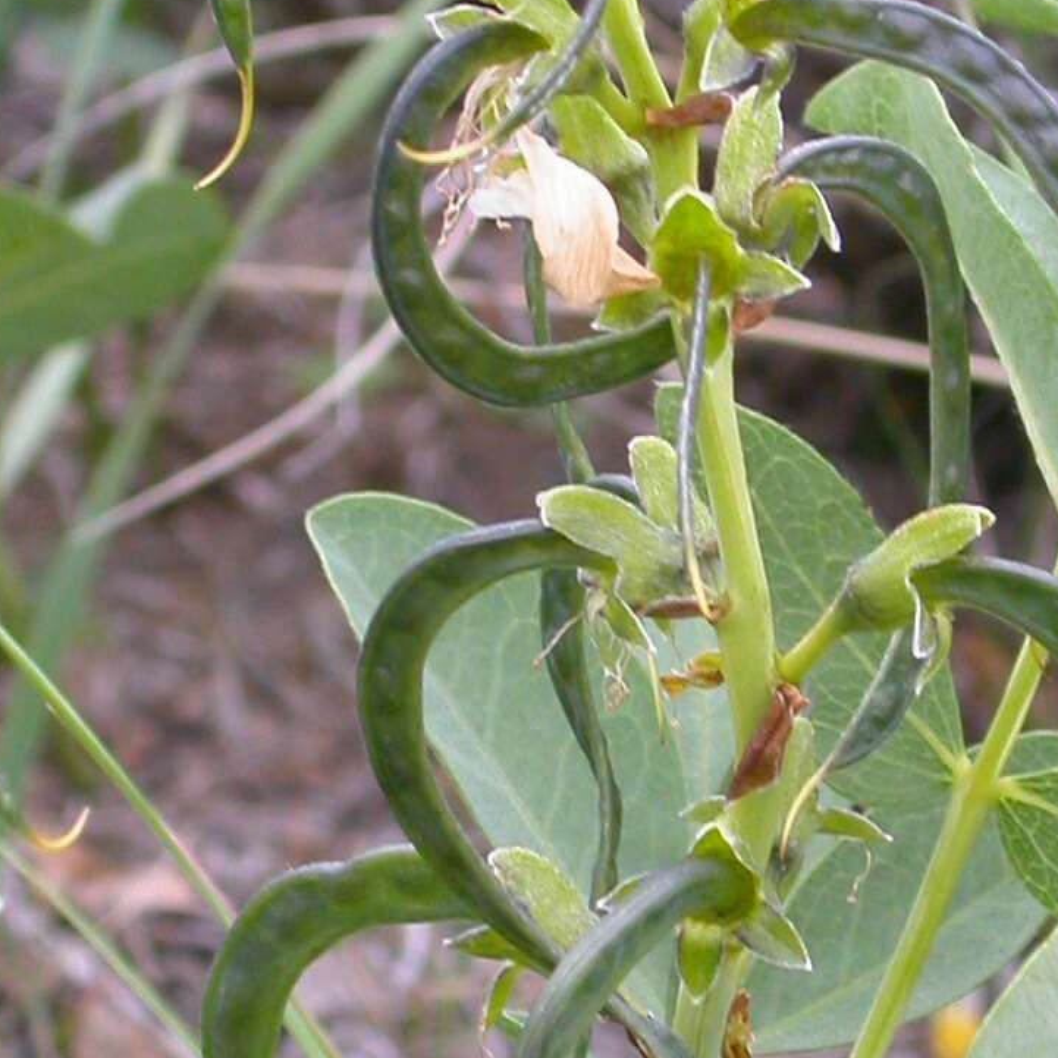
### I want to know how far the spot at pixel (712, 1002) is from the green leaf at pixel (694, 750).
Roughly 3.2 cm.

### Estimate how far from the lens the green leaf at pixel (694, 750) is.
Roughly 36.1 cm.

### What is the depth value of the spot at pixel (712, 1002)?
Roughly 33.4 cm.

